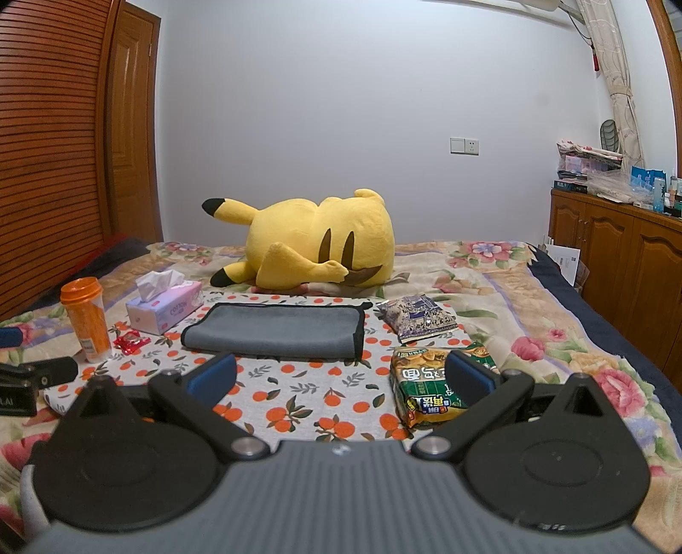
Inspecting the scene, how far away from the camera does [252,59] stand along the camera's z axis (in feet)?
5.149

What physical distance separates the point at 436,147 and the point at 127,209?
1.912 meters

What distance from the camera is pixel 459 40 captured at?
1404mm

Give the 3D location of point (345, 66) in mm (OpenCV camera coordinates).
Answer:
(19, -1247, 1551)

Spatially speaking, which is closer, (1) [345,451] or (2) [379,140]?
(1) [345,451]

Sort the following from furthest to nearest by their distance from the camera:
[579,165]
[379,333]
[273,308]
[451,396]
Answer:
1. [579,165]
2. [273,308]
3. [379,333]
4. [451,396]

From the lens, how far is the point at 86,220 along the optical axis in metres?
0.818

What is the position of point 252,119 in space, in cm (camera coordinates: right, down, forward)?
(-55.3, -98.3, 170.6)

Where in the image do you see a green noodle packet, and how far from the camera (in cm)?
(426, 384), 34.9 cm

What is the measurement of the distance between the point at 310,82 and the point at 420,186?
908mm

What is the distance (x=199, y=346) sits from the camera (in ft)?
1.575

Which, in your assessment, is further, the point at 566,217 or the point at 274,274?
the point at 566,217

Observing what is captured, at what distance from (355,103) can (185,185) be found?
4.029 ft

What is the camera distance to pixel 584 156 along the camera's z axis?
1268 millimetres

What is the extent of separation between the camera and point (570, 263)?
137.3 cm

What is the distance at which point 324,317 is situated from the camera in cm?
59.0

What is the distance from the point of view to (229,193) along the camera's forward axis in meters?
1.879

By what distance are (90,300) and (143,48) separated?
6.961ft
